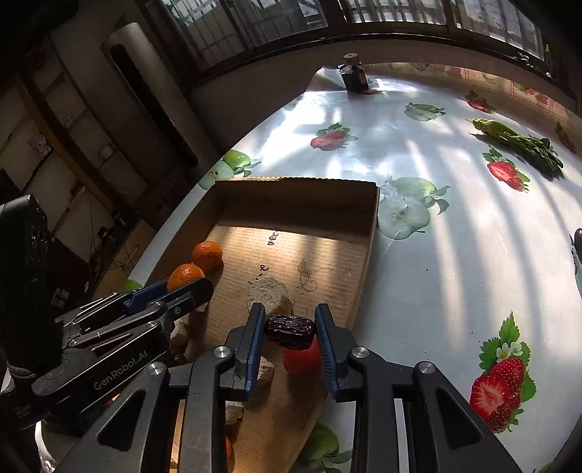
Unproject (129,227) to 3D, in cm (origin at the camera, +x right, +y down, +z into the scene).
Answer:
(-114.3, -17.4, 131.5)

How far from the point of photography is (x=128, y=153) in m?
1.289

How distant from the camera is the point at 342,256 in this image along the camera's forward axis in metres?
0.187

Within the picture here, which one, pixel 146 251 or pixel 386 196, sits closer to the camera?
pixel 386 196

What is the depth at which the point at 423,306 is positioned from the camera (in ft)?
0.461

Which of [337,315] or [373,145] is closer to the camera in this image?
[337,315]

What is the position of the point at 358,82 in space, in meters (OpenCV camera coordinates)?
(0.160, -0.380, 0.380)

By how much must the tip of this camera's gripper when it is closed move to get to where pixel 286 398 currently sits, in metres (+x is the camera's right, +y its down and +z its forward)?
(-0.002, 0.070, 0.006)

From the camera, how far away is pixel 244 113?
139.2cm

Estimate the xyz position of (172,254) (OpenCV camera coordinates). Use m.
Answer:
(-0.131, 0.004, 0.231)

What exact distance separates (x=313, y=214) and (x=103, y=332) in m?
0.202

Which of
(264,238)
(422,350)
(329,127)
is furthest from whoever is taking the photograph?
(329,127)

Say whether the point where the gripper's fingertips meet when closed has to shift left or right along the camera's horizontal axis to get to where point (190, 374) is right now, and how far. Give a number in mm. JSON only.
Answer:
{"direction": "left", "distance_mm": 36}

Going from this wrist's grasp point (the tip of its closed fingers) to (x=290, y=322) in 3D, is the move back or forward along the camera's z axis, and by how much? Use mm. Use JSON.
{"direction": "back", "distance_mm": 23}

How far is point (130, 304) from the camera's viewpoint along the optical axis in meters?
0.132

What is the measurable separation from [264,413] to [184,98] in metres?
1.962

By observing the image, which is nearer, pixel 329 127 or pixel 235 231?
pixel 235 231

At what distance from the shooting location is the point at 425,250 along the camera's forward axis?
16.3cm

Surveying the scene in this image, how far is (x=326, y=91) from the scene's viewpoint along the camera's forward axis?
0.427 m

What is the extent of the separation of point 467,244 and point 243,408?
9.05 inches

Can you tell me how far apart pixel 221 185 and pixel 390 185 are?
0.198 metres

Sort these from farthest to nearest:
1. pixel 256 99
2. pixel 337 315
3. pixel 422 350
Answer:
pixel 256 99 → pixel 337 315 → pixel 422 350

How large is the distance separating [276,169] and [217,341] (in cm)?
23.3

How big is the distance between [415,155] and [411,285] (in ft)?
0.579

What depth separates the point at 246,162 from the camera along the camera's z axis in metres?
0.327

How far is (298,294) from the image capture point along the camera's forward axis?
0.180m

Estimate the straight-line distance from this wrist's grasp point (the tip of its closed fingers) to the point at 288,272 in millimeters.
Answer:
68
